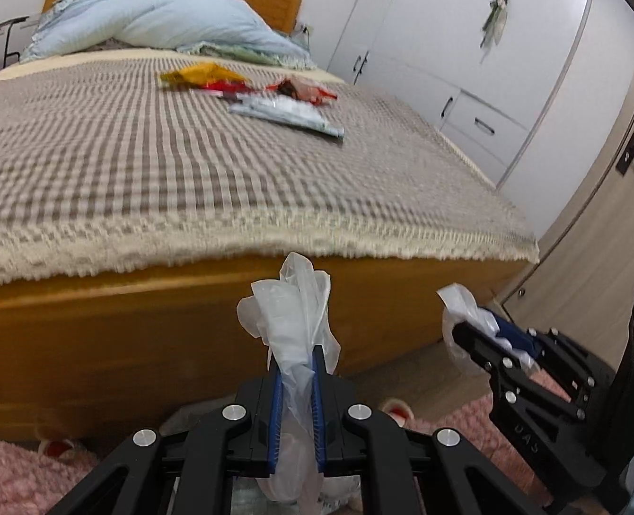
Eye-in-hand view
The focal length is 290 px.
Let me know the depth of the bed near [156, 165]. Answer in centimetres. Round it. 19
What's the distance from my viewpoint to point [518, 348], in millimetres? 160
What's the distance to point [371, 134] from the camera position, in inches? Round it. 20
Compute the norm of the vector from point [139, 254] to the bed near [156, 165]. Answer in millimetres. 79
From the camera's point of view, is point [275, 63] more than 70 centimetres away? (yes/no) yes
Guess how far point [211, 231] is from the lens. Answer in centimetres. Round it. 18
